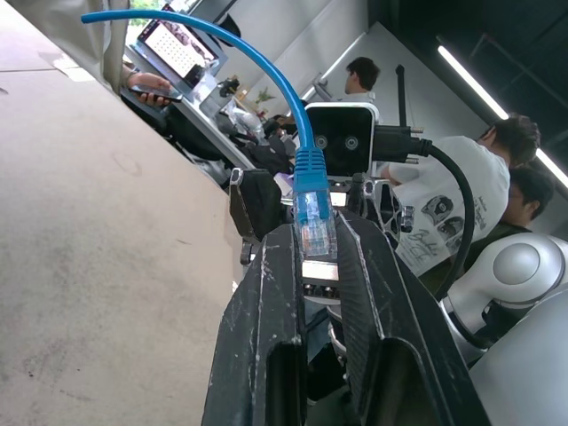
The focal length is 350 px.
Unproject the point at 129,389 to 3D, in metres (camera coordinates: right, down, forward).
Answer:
(-0.111, 0.126, 0.249)

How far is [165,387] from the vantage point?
274 mm

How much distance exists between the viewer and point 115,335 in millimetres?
276

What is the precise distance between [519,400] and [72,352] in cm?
28.9

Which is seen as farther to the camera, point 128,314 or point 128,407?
point 128,314

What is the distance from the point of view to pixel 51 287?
265 millimetres

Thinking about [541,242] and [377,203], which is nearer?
[377,203]

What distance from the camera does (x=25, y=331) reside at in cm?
22.6

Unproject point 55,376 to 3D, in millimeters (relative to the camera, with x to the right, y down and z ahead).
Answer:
(-144, 103, 219)

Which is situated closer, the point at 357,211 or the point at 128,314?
the point at 357,211

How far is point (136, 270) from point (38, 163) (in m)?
0.154

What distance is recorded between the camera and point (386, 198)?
0.591 feet

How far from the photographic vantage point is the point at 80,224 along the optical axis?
34.2 cm

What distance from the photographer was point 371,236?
0.080m

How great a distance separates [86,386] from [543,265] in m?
0.349

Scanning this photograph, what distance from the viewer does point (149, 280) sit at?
0.360 m

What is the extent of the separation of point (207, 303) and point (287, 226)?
34.6 cm

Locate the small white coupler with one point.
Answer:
[318,271]
